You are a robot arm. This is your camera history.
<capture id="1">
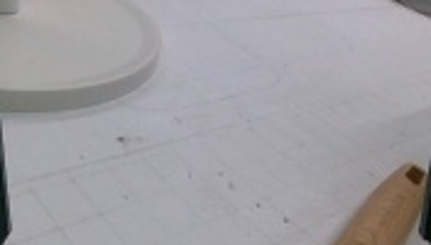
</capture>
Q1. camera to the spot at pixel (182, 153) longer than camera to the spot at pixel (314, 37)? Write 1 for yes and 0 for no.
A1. 0

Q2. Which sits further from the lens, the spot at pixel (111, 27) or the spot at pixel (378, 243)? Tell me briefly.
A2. The more distant is the spot at pixel (111, 27).

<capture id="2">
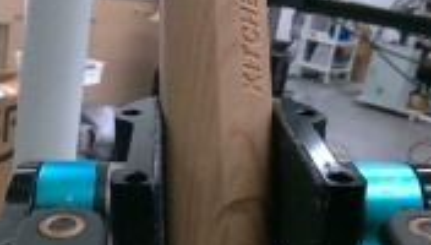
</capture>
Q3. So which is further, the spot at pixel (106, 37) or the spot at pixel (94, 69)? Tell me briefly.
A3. My answer is the spot at pixel (106, 37).

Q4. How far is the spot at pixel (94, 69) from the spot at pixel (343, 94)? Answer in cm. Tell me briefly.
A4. Around 401.1 cm.

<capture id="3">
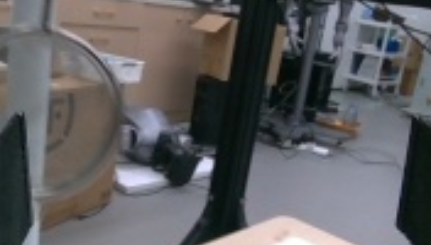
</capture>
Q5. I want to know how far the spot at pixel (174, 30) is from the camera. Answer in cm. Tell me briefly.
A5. It's 319.4 cm away.

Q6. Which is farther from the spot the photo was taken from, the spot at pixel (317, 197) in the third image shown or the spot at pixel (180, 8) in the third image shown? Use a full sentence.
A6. That's the spot at pixel (180, 8) in the third image shown.

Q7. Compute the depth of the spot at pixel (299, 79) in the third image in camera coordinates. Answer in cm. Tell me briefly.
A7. I'd estimate 365.8 cm.

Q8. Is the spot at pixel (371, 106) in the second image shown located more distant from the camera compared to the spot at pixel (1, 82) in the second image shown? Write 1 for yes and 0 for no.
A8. 1

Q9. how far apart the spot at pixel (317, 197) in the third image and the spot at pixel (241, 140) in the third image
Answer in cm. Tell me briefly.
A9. approx 130.7 cm

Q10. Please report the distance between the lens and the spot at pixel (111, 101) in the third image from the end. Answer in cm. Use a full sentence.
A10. The camera is 29.6 cm from the spot at pixel (111, 101) in the third image from the end.

